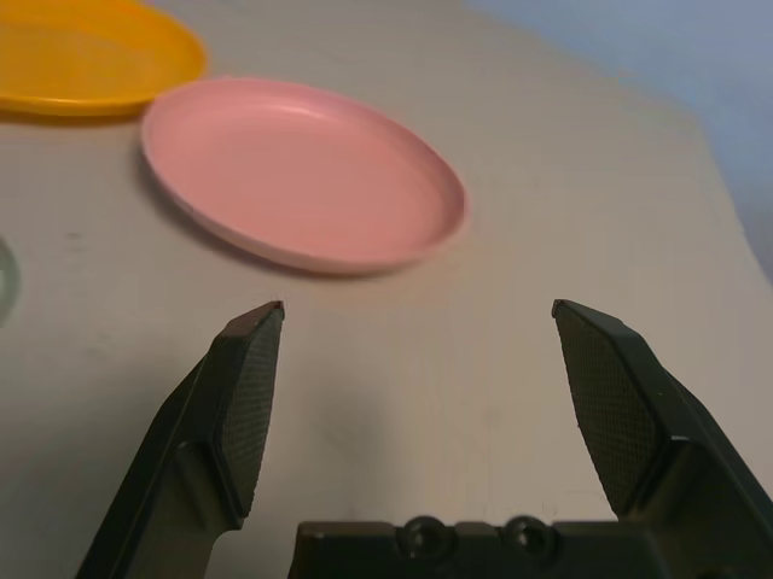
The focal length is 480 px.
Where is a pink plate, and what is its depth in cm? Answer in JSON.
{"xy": [302, 176], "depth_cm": 30.6}
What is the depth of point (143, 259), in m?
0.224
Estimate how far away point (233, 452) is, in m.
0.087
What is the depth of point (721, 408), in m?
0.278
